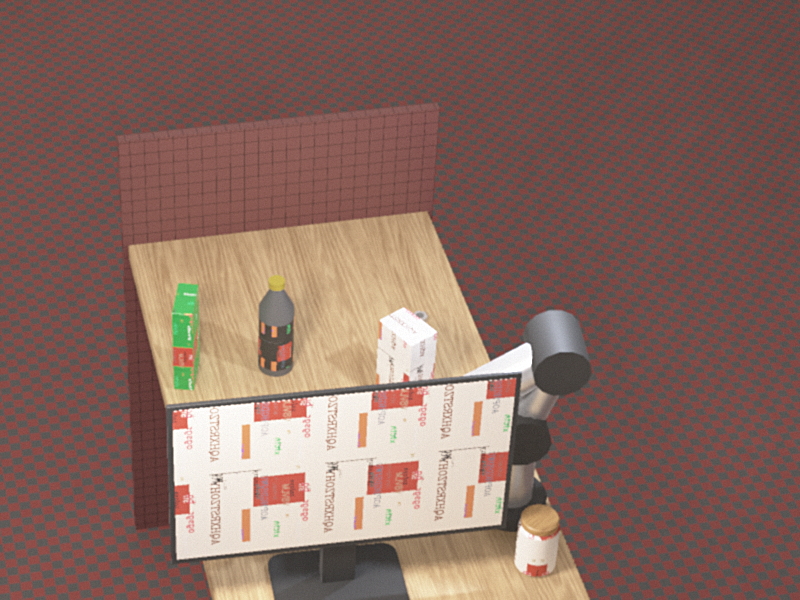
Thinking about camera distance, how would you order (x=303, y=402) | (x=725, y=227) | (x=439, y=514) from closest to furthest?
(x=303, y=402) → (x=439, y=514) → (x=725, y=227)

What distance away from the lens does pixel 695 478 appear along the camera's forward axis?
5.039 m

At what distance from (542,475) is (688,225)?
105.3cm

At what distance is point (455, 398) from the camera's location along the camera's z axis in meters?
3.421

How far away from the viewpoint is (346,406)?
3387mm

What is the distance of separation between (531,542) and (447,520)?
0.152m

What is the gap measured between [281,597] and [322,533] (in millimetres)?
145

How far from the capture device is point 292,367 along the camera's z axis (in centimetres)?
406.8

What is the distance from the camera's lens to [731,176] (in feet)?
19.537

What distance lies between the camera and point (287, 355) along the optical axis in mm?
4029

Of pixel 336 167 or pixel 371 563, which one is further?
pixel 336 167

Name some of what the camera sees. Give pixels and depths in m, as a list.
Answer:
- bottle (276, 330): 3.980 m

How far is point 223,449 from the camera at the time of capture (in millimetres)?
3395

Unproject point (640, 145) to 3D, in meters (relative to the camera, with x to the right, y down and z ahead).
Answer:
(0.661, -0.425, 6.048)

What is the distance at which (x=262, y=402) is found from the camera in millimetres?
3349

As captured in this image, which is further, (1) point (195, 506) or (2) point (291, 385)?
(2) point (291, 385)

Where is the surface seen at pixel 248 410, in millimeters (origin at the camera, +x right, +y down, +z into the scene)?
(-231, 168, 3353)

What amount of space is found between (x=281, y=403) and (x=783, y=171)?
9.651 feet
